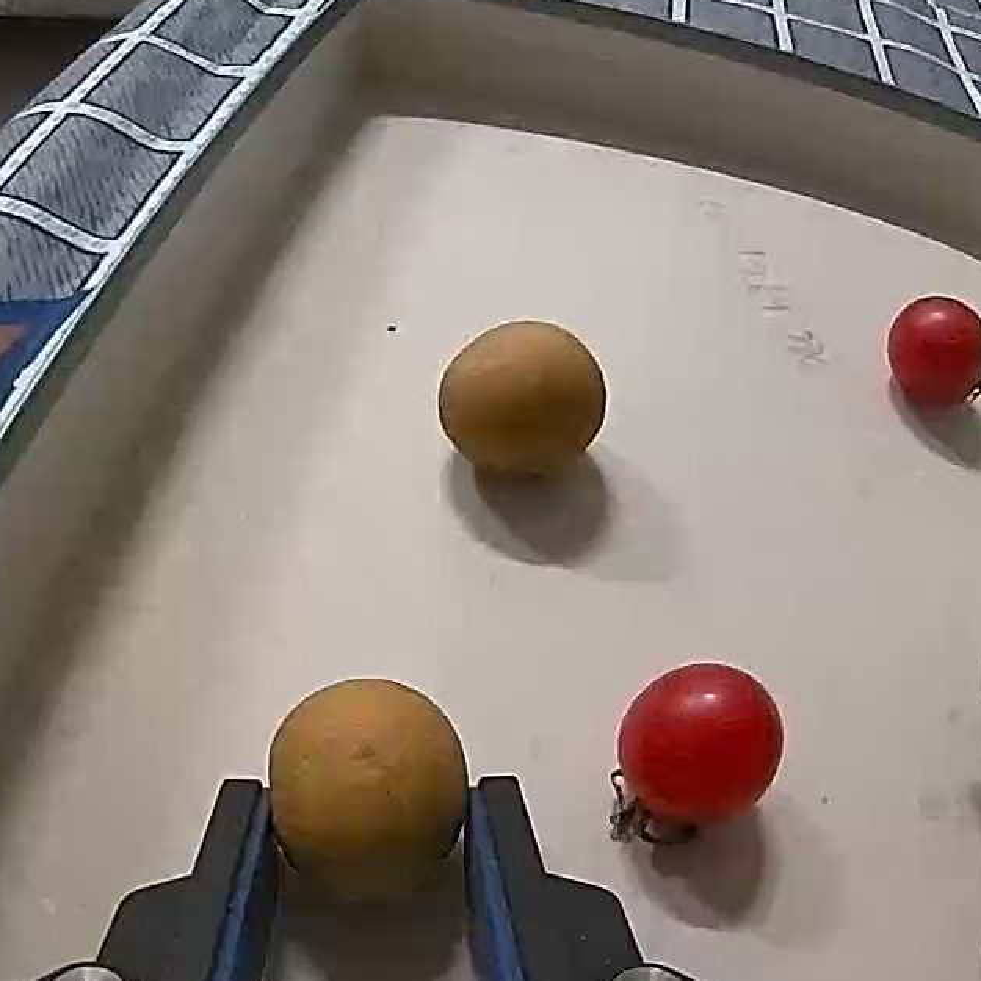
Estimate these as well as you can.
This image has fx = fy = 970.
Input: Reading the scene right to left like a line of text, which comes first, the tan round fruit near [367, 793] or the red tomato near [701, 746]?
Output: the red tomato
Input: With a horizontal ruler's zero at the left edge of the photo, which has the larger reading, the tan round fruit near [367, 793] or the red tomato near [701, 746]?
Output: the red tomato
